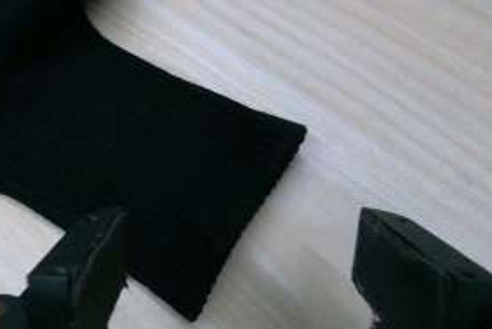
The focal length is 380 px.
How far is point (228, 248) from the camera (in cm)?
12.6
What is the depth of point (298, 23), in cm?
14.8
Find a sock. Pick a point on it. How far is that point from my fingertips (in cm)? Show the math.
Where the fingertips would meet: pixel (236, 230), depth ≈ 11.2 cm
Sock: pixel (66, 127), depth ≈ 14.8 cm
Ahead = object depth − fingertip depth = 14.8 − 11.2 = 3.6 cm
Right of the fingertips ≈ -6.4 cm
Down from the fingertips ≈ -3.8 cm
Straight-line distance = √(ahead² + right² + down²) = √(3.6² + (-6.4)² + (-3.8)²) = 8.3 cm
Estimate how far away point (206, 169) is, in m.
0.134
